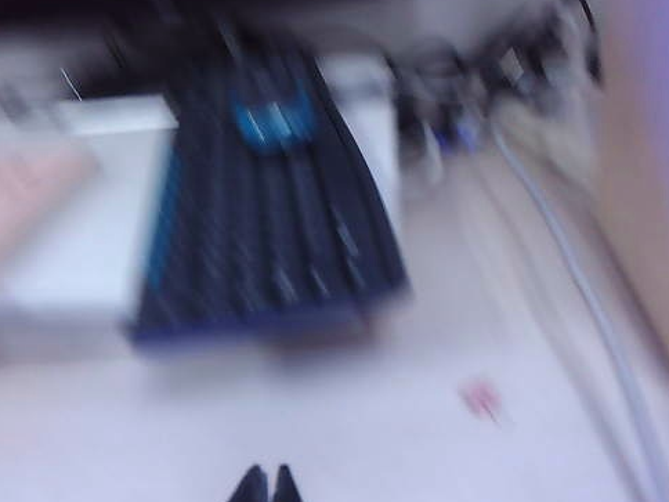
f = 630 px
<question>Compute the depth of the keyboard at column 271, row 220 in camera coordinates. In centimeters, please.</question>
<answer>37.4 centimeters.</answer>
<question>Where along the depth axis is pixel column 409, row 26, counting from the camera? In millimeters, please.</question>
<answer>697 millimeters.</answer>
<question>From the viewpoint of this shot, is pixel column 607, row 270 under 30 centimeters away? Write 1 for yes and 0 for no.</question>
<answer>0</answer>
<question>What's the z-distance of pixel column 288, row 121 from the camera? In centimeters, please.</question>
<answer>43.8 centimeters.</answer>
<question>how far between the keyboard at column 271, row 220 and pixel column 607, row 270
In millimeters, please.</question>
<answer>227 millimeters.</answer>
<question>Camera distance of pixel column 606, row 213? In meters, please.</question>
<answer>0.441 meters.</answer>
